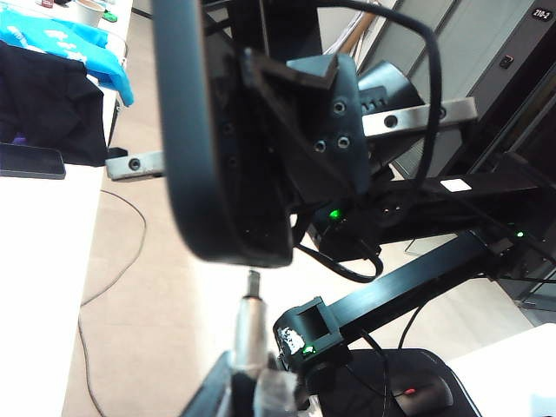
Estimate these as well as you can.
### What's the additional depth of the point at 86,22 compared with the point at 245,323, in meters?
0.990 m.

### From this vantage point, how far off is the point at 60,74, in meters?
0.644 m.

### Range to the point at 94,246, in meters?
1.498 m.

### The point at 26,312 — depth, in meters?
0.419 m.

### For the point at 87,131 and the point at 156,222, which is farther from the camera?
The point at 156,222.

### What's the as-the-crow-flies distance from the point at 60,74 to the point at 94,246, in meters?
0.994 m.

